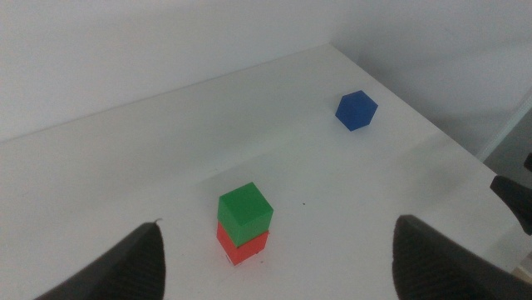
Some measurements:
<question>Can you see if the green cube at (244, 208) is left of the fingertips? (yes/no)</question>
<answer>Yes.</answer>
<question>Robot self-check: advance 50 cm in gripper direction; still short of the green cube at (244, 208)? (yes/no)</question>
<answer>No.</answer>
